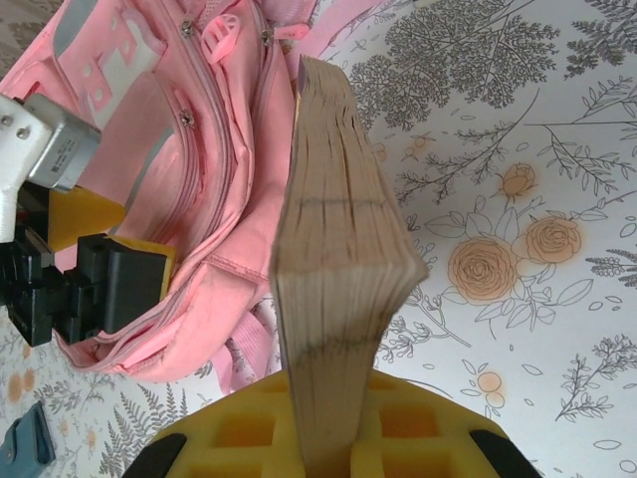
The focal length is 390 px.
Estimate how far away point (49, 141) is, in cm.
20.0
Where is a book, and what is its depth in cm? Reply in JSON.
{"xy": [345, 264], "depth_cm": 5.2}
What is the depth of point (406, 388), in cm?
7.8
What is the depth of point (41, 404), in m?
0.478
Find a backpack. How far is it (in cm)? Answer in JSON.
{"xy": [180, 80], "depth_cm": 30.7}
